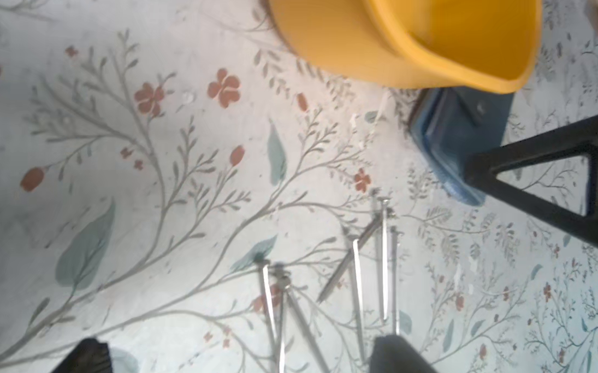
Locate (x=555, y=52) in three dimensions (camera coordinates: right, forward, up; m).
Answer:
(0.278, 0.450, 0.142)

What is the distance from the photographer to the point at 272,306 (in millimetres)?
181

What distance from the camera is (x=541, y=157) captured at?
223 millimetres

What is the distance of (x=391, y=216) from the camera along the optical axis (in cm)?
24.8

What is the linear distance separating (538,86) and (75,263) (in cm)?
45.2

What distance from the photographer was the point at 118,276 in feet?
0.43

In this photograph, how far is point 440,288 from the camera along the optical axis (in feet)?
0.96

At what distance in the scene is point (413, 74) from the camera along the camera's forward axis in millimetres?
166

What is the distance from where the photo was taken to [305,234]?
19.9 centimetres

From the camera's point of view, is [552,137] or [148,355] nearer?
[148,355]

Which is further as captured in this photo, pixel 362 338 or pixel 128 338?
pixel 362 338

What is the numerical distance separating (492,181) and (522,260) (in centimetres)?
19.7

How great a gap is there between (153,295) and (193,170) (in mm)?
49

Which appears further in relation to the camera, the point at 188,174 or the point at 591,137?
the point at 591,137

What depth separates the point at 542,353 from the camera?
0.43 metres

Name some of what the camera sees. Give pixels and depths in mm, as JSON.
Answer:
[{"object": "nails", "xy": [358, 281], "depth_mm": 222}, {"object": "blue snap wallet", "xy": [445, 138], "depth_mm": 264}]

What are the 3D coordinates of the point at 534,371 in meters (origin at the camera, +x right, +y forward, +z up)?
(0.218, 0.415, -0.163)

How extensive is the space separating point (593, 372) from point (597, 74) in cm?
35.6
